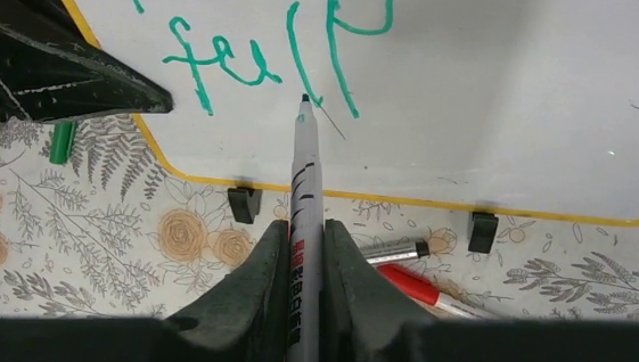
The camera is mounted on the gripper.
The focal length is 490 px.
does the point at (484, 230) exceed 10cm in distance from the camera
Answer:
Yes
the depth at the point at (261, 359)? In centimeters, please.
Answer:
~7.0cm
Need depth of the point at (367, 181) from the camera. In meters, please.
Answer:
~0.294m
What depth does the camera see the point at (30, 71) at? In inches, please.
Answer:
~10.0in
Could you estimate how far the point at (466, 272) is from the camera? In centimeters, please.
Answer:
~31.9cm
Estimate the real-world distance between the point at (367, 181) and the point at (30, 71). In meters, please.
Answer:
~0.194m
